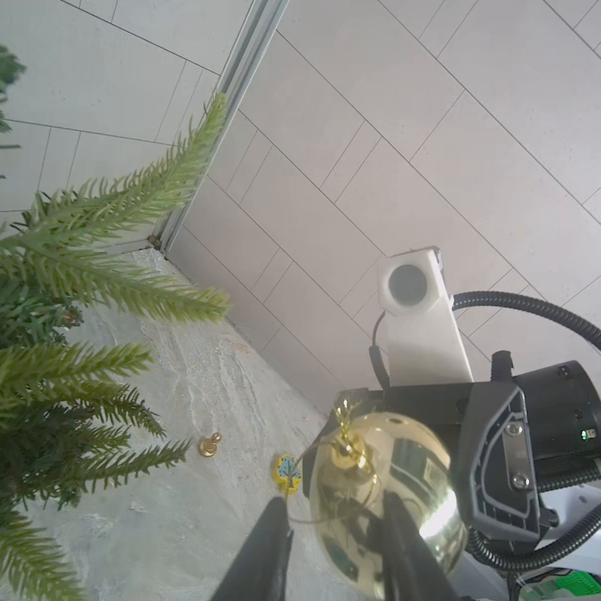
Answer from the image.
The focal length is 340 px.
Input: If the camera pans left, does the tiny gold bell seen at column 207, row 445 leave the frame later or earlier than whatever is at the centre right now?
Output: later
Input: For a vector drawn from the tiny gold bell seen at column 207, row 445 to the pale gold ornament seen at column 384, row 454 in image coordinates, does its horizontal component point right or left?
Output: right
